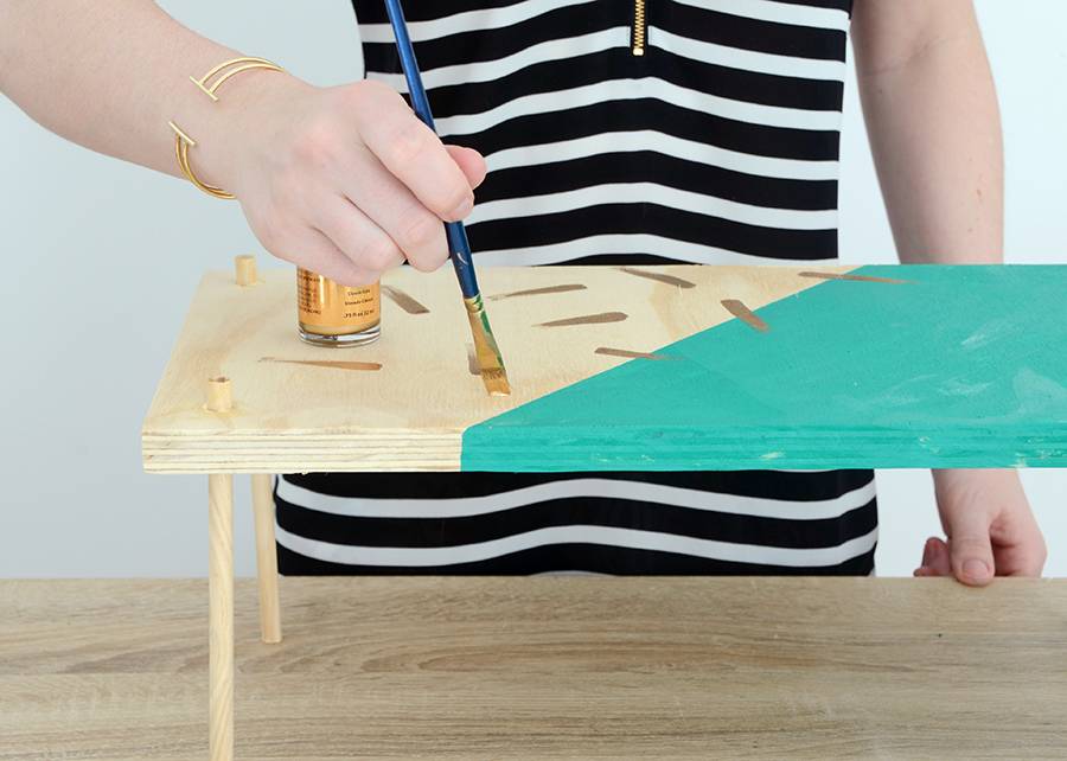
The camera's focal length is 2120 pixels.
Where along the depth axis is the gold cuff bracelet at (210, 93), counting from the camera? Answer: about 1075 mm
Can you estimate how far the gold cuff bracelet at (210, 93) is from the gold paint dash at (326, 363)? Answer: about 164 mm
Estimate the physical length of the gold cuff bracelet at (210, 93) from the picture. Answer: about 66 mm
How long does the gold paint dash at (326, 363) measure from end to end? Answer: about 66 mm
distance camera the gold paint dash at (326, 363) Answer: about 1151 mm
